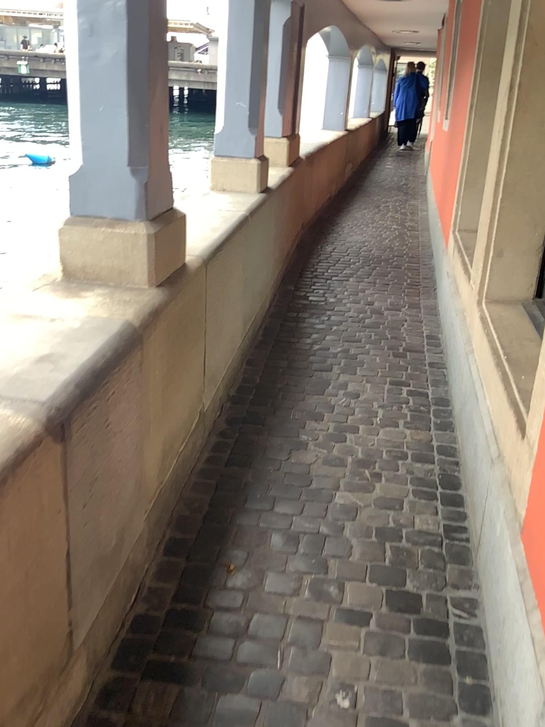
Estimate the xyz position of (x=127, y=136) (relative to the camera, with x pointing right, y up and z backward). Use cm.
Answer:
(-39, 62, -199)

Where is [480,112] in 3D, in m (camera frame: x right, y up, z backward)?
(1.13, 1.36, -3.92)

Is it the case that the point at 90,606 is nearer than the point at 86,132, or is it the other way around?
the point at 90,606

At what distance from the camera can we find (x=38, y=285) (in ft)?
6.81

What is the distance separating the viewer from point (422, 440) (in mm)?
2871

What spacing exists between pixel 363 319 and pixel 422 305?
18.3 inches

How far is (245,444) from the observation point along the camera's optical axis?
9.21 ft

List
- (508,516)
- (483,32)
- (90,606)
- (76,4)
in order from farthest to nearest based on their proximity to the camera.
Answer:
(483,32) > (76,4) > (508,516) > (90,606)

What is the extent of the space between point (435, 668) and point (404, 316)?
269cm

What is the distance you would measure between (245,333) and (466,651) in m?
2.23

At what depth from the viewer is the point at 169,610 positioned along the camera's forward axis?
195 cm

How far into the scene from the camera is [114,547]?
184 centimetres

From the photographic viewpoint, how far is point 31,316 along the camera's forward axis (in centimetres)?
182

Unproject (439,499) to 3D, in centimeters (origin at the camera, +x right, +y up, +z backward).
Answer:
(56, -46, -248)

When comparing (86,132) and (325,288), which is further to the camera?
(325,288)

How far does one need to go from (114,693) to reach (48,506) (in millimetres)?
606

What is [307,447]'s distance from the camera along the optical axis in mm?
2800

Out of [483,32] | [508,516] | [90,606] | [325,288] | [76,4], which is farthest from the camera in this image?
[325,288]

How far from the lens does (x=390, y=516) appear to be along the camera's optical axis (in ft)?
7.78

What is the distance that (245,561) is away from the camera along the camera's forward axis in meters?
2.14

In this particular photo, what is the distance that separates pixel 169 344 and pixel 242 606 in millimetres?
800

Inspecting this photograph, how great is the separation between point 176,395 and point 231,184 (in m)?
1.75
